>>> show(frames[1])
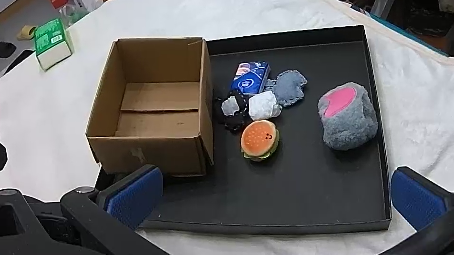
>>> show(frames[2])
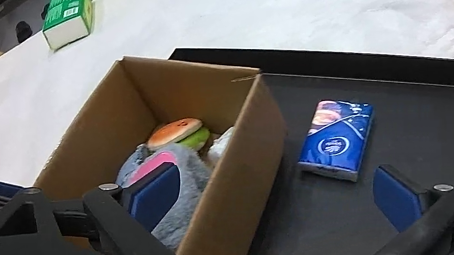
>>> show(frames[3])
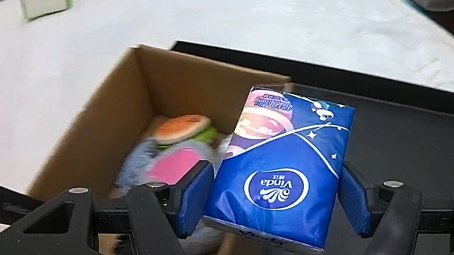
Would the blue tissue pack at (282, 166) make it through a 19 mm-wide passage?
no
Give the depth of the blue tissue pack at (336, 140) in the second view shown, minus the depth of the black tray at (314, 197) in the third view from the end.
-126 mm
